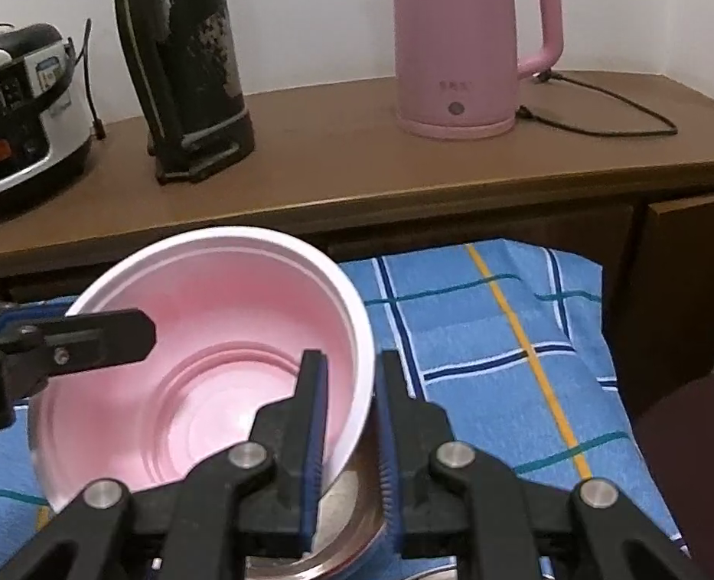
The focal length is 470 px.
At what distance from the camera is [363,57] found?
67.8 cm

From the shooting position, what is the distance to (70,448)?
5.09 inches

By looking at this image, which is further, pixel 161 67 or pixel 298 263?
pixel 161 67

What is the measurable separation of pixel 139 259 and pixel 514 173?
1.130 ft

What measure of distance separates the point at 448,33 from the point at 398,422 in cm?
43.5

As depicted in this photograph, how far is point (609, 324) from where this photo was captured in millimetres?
536

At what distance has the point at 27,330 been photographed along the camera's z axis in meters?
0.110

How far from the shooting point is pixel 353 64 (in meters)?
0.684

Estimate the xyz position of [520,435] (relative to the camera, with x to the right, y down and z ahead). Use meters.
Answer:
(0.094, 0.086, 0.252)

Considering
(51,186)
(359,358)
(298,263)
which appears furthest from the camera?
(51,186)

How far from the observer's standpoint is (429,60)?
43.6 cm

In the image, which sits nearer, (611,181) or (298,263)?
(298,263)

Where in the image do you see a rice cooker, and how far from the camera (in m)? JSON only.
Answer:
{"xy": [8, 122], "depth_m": 0.371}

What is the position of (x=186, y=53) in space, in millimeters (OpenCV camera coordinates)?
(-159, -218, 375)

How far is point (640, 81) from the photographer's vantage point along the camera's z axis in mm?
672

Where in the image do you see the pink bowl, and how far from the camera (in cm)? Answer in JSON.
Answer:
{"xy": [222, 382], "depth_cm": 18.4}

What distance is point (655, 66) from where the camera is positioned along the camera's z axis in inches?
28.30

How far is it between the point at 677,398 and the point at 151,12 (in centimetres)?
63.8

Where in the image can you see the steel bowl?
(337, 536)

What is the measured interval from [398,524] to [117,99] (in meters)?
0.796
